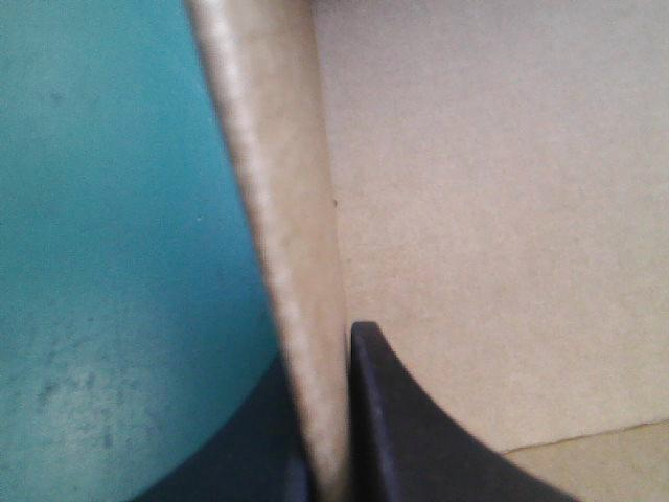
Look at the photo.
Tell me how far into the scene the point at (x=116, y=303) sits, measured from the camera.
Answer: 239 mm
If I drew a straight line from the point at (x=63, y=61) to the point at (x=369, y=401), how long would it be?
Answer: 244 mm
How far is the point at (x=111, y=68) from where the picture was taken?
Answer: 254 mm
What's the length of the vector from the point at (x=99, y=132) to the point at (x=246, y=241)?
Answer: 88 mm
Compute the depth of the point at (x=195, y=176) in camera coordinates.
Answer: 248 mm
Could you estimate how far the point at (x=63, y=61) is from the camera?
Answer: 254 mm
